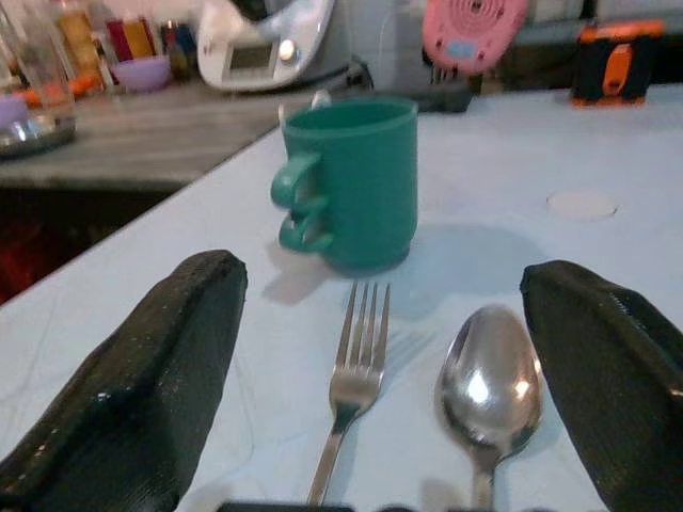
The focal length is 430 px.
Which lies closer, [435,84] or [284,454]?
[284,454]

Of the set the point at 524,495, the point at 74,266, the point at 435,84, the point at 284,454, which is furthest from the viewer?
the point at 435,84

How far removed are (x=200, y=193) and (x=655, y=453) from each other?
42.0cm

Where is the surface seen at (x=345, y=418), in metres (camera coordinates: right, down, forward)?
(0.001, 0.069, 0.179)

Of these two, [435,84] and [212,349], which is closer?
[212,349]

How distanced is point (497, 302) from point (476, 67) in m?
0.459

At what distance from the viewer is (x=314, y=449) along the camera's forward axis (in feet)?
0.562

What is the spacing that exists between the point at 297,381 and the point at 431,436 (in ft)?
0.217

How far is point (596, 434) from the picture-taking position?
0.076 m

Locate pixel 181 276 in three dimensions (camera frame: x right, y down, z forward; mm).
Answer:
(-30, 5, 82)

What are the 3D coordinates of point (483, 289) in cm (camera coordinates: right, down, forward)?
(8.0, 2.2, 24.4)

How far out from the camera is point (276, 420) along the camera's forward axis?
185 millimetres

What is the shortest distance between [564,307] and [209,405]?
71 millimetres

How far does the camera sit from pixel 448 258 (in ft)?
0.905

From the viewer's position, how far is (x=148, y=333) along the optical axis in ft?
0.217

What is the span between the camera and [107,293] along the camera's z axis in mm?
289

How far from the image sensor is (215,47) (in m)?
0.841

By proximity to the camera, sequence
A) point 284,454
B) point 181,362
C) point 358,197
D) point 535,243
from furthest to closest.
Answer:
point 535,243 → point 358,197 → point 284,454 → point 181,362

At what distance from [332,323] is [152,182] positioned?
350 mm

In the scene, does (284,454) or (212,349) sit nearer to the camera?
(212,349)

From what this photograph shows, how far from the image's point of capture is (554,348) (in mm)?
90

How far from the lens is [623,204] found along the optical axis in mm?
309

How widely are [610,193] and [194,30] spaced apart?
1.055 metres
